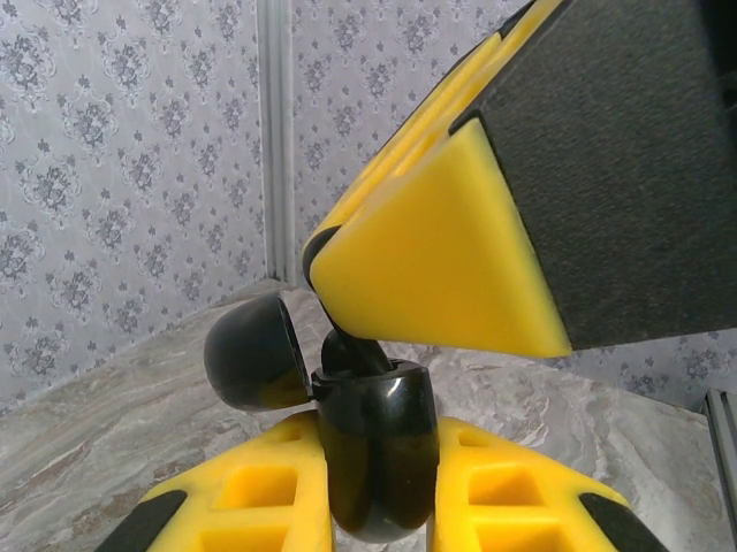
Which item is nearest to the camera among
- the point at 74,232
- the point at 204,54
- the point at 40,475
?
the point at 40,475

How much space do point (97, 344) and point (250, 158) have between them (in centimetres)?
38.0

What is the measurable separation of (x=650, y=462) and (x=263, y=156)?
724 mm

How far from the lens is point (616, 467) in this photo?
47.9 cm

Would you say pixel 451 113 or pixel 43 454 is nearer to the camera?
pixel 451 113

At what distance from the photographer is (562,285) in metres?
0.06

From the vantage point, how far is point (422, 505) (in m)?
0.07

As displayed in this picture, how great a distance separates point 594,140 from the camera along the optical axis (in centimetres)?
5.7

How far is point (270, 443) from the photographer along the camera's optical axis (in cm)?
7.6

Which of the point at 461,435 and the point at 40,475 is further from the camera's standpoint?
the point at 40,475

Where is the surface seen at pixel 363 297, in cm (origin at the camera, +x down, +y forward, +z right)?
(0.3, 7.4, -0.2)

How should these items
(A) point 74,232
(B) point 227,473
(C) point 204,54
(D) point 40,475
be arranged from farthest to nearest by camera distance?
(C) point 204,54, (A) point 74,232, (D) point 40,475, (B) point 227,473

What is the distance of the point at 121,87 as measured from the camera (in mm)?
552

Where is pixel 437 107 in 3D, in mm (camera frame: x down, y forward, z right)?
(-34, 90, 13)

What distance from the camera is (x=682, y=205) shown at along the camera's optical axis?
6.0 cm

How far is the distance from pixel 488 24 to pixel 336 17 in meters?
0.24

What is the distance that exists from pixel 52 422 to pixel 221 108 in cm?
48.4

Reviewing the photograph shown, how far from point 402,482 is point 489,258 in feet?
0.12

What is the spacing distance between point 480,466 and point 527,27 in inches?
2.55

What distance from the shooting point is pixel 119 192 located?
0.58m

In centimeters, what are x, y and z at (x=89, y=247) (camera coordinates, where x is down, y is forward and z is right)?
(-3.6, 56.4, -35.9)

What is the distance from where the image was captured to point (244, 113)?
0.74m

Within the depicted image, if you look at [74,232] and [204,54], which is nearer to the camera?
[74,232]
